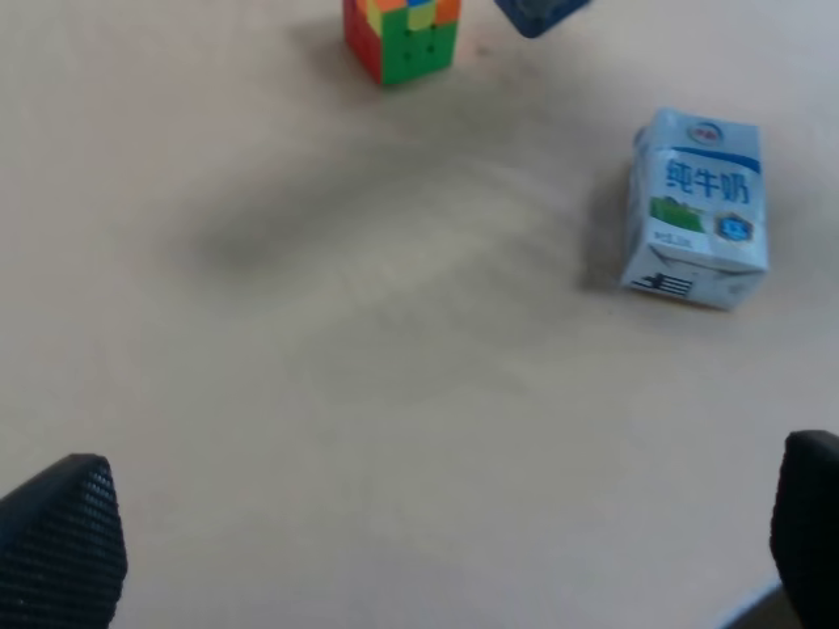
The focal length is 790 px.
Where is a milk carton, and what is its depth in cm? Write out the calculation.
Position in the image: (698, 243)
Endpoints: (630, 203), (764, 214)
Apparent size = sqrt((764 - 630)**2 + (214 - 203)**2) = 134 px
Real size ~ 5.7 cm
Distance = focal length * real size / apparent size = 790 * 5.7 / 134 = 33.6 cm
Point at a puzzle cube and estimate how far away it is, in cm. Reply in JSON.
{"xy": [403, 39], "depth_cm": 41.9}
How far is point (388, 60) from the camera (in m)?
0.426
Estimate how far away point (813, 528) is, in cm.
11.0
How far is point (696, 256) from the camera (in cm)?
33.0
